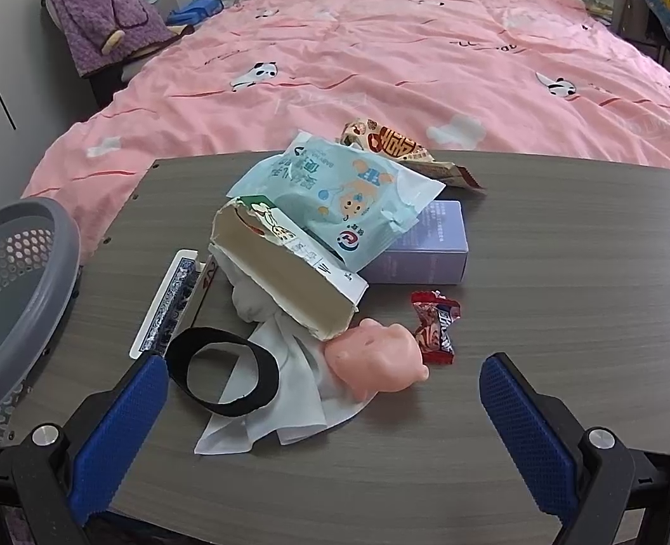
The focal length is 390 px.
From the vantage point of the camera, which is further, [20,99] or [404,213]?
[20,99]

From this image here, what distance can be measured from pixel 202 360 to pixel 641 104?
711 mm

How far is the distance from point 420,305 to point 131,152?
0.522m

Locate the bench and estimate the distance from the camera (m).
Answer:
(609, 329), 0.195 m

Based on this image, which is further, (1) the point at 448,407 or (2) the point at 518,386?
(1) the point at 448,407

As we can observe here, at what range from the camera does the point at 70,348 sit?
0.224m

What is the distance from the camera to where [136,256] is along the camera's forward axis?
275 mm

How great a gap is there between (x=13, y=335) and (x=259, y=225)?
0.632ft

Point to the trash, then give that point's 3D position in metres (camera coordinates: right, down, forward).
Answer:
[324,225], at (-0.006, -0.025, 0.209)

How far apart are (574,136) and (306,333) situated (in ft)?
1.475

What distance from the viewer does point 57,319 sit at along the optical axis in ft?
0.744

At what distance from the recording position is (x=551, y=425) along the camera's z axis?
73 mm

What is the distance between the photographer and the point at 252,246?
0.618 feet

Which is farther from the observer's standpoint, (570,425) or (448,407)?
(448,407)

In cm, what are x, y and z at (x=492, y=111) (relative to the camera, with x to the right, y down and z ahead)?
(21.9, -21.7, 47.2)

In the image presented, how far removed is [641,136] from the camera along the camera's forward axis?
42.6 cm

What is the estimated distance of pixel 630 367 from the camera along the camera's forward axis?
0.176 meters

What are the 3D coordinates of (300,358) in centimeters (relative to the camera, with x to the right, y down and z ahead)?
(-1.7, 4.3, 19.2)

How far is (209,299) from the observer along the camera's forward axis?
9.56 inches
